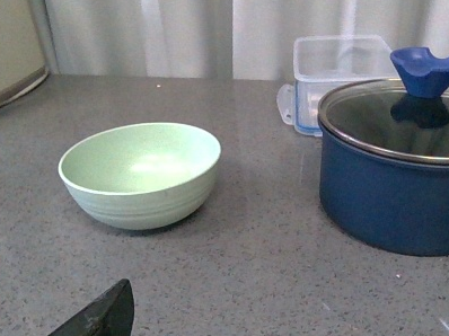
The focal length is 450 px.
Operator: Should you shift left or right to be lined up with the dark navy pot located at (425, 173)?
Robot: Right.
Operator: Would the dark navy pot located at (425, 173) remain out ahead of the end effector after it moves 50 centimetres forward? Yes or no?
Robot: No.
